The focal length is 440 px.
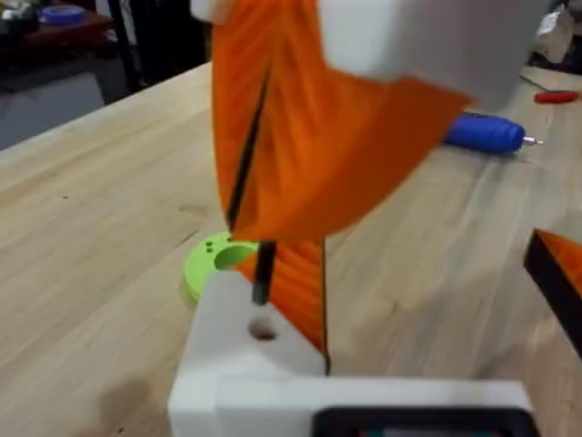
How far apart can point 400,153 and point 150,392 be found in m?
0.285

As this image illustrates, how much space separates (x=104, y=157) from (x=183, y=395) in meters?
0.520

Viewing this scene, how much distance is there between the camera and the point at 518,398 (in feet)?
0.294

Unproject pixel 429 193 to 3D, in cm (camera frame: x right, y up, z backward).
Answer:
(16.1, 2.9, -50.1)

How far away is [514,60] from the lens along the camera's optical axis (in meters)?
0.076

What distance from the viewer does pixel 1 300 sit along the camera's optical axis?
15.16 inches

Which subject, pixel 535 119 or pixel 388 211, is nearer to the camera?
pixel 388 211

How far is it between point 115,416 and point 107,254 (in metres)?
0.170

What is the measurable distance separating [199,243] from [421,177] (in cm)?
27.8

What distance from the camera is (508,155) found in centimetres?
56.6

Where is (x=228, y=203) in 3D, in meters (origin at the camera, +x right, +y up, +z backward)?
(-0.019, 0.005, -0.135)

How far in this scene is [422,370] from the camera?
32.0cm

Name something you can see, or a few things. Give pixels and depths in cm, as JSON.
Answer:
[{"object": "holder", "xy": [232, 365], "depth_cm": 11.6}]

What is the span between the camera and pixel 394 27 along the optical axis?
0.067 meters

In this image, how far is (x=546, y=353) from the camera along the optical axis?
0.327 metres

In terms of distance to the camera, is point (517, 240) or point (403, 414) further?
point (517, 240)

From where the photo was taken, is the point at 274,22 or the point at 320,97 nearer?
the point at 320,97

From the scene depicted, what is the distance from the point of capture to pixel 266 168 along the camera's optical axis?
11.2 centimetres
